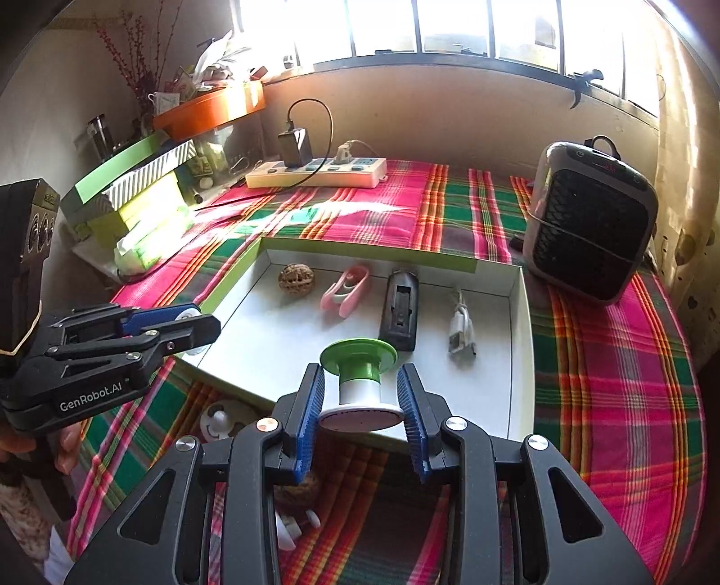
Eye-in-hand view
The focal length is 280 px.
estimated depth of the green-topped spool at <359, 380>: 105 millimeters
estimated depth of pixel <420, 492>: 129 millimeters
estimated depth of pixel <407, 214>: 328 millimeters
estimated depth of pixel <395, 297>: 201 millimeters
